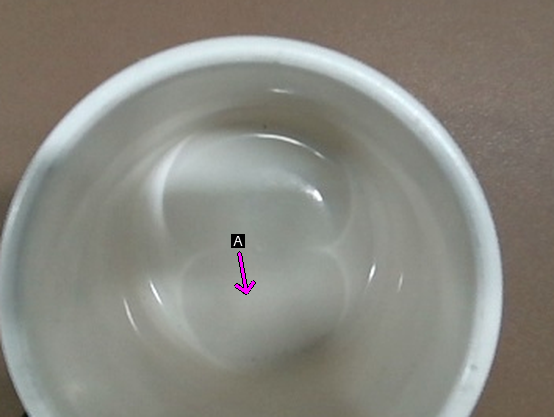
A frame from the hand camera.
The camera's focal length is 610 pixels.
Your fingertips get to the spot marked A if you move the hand 0.0 in right, 0.9 in up and 1.1 in forward.
